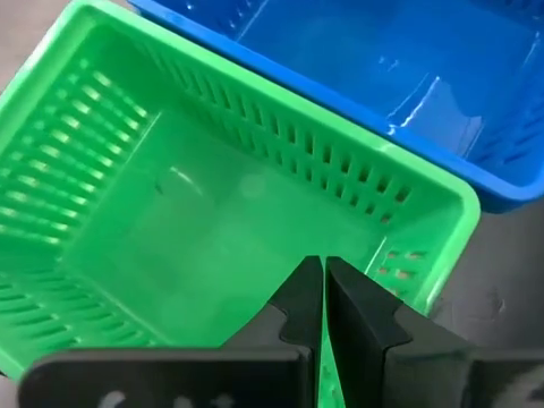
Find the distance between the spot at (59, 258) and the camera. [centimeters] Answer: The camera is 23.4 cm from the spot at (59, 258).
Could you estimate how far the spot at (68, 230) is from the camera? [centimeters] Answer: Its depth is about 23.1 cm.
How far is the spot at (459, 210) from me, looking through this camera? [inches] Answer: Around 5.0 in.
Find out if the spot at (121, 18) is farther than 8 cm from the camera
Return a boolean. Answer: True
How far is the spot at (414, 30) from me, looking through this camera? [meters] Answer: The spot at (414, 30) sits about 0.231 m away.
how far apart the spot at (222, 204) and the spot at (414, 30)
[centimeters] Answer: It's about 16.6 cm.
